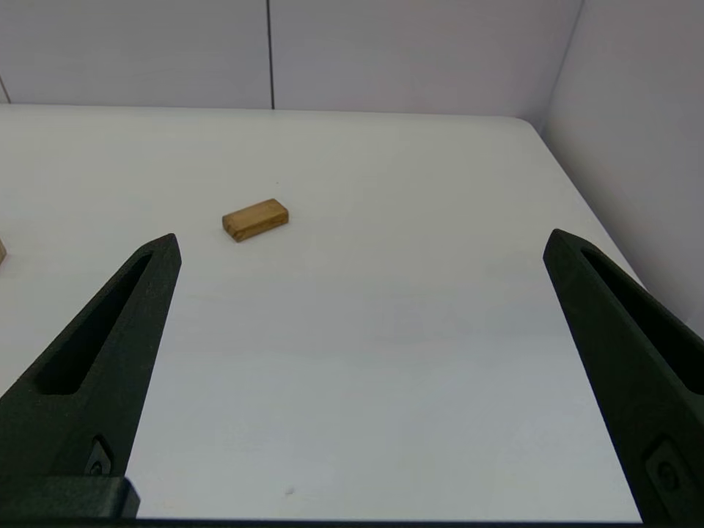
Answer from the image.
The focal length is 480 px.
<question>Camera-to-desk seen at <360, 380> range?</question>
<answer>375mm</answer>
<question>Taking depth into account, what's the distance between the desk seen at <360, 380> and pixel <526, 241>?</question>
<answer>263mm</answer>
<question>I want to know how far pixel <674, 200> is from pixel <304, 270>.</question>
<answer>378mm</answer>
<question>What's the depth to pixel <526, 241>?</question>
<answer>530mm</answer>
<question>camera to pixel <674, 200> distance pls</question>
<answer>509mm</answer>
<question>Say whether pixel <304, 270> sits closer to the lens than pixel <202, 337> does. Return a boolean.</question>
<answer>False</answer>
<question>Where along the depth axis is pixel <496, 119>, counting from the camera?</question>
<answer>757mm</answer>
